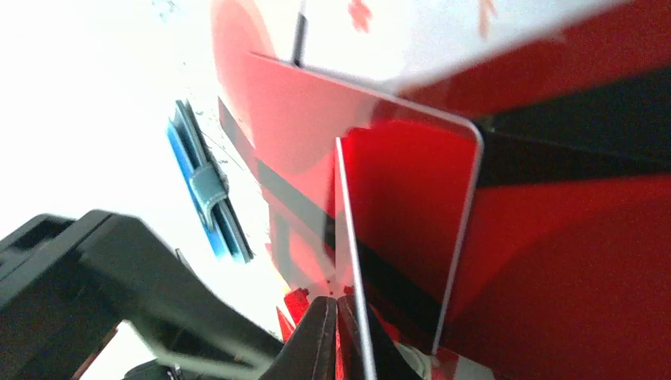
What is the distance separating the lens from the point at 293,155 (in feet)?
0.336

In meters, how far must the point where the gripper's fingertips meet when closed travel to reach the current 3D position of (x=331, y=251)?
0.018

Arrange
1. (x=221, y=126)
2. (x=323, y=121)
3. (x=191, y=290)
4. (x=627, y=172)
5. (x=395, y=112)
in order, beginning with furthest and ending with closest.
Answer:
(x=221, y=126)
(x=191, y=290)
(x=323, y=121)
(x=395, y=112)
(x=627, y=172)

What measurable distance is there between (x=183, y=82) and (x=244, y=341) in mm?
147

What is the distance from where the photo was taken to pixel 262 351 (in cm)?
10.2

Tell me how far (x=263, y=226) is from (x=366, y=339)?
99 mm

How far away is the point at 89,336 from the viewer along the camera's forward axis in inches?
4.89

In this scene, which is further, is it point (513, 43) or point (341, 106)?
point (341, 106)

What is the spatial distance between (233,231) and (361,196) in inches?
5.34

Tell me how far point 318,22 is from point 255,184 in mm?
83

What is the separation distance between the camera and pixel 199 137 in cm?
20.3

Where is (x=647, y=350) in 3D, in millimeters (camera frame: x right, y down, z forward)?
(38, 19, 41)

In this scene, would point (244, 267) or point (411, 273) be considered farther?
point (244, 267)

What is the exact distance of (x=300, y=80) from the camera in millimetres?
85

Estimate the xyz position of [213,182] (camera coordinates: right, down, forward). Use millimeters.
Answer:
(-69, -6, 189)

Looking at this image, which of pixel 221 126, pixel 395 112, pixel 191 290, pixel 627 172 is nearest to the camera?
pixel 627 172

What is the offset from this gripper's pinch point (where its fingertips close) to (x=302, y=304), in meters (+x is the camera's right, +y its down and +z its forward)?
(-0.017, 0.014, 0.051)

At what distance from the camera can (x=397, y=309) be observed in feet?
0.273

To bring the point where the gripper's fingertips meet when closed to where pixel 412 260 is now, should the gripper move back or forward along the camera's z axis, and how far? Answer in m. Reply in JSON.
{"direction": "back", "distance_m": 0.024}

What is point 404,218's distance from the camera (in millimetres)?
69

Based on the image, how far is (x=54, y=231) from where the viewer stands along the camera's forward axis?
11.6cm

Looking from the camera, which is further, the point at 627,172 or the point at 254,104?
the point at 254,104

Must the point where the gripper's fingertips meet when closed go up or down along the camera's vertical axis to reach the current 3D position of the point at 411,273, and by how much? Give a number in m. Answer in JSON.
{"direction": "up", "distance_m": 0.017}

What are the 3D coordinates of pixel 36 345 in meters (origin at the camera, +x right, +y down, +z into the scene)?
(-0.088, 0.045, 0.099)

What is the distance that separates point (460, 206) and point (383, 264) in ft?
0.100

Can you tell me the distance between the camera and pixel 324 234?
0.339 ft

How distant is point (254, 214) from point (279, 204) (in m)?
0.039
